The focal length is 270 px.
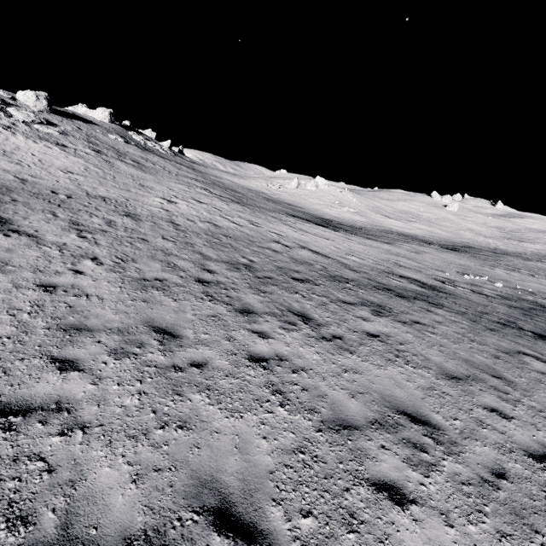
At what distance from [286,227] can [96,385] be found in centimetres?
1905

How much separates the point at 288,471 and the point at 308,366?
2.55 meters

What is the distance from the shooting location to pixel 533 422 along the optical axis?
20.6 feet

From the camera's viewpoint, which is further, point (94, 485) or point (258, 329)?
point (258, 329)

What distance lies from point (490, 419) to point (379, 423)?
2931 millimetres

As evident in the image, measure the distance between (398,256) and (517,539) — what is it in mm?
20716

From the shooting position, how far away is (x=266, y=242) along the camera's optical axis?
1619 centimetres

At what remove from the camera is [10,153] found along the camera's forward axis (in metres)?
19.4

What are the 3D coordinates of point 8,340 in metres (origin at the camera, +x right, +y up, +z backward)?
(-5.02, -1.28, -5.17)

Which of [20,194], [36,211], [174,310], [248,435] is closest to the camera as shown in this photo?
[248,435]

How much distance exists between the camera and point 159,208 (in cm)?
1753

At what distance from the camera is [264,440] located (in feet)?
14.4

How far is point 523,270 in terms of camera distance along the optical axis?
30500mm

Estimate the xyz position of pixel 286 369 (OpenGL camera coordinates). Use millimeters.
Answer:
(296, -2170, -6117)

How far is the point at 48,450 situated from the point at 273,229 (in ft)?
58.9

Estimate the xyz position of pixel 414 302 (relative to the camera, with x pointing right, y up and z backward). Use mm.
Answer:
(6348, -1323, -12273)

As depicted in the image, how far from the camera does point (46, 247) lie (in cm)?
905

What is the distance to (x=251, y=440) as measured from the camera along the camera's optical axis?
4.35m

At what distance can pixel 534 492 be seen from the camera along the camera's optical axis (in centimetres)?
458

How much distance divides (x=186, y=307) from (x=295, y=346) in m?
3.21

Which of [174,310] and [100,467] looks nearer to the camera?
[100,467]

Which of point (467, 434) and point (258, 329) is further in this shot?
point (258, 329)

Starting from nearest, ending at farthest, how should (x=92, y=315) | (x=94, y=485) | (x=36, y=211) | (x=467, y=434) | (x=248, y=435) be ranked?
(x=94, y=485) < (x=248, y=435) < (x=467, y=434) < (x=92, y=315) < (x=36, y=211)
